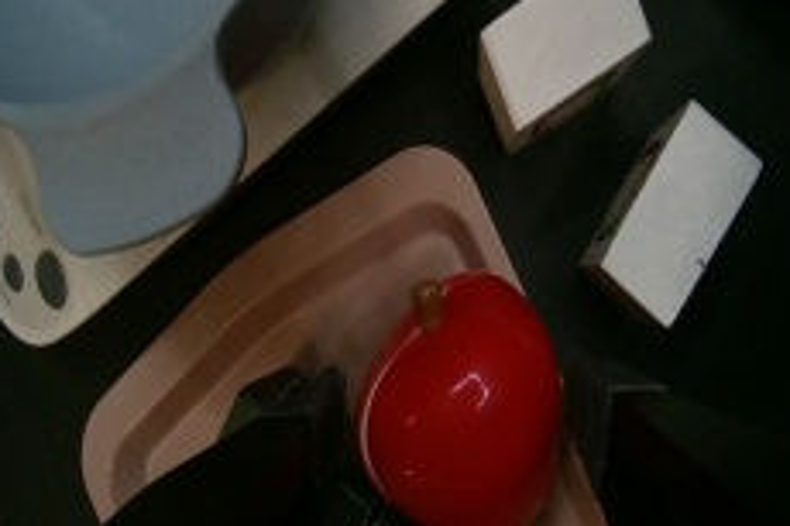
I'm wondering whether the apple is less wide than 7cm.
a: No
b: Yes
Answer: b
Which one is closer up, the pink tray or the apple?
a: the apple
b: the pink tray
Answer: a
